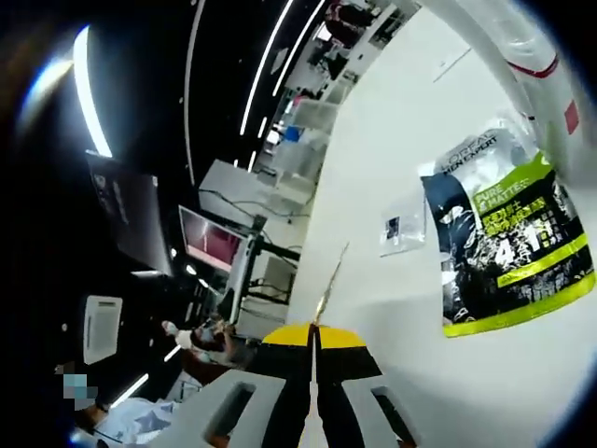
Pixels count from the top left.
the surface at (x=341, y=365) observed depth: 7 cm.
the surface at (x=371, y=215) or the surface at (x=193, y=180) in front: The surface at (x=371, y=215).
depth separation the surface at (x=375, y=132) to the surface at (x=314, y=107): 112 cm.
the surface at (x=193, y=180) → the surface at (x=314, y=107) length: 328 cm.
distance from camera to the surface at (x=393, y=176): 24 cm.
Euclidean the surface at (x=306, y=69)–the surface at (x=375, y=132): 550 cm.
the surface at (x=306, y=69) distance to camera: 390 cm.
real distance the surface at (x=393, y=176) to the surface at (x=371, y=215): 6 cm.
